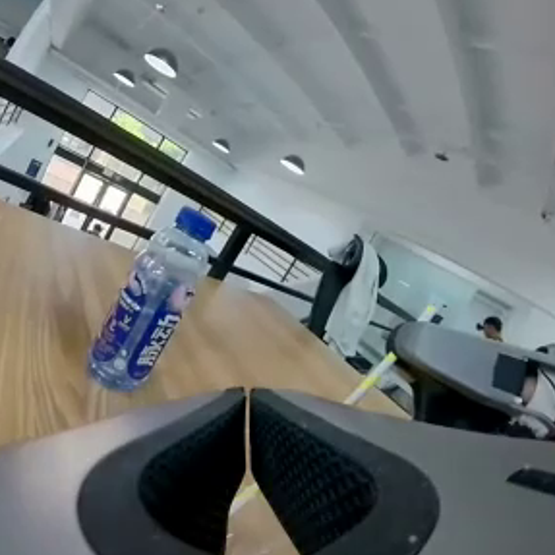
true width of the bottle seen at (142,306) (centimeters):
6.2
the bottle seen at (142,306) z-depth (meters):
0.266
